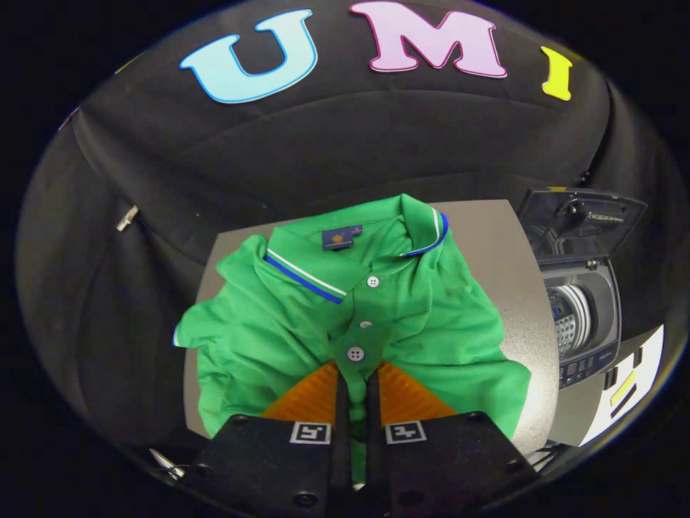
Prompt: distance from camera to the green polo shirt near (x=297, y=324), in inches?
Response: 7.4 in

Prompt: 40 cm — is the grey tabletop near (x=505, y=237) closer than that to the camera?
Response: Yes

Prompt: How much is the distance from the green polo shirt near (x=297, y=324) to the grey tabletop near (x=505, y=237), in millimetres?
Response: 254 mm

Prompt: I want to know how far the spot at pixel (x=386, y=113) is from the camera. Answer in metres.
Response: 0.495 m

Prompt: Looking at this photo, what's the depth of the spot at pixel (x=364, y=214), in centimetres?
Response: 26.1 cm

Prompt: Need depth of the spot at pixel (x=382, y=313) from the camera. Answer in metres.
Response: 0.176 m

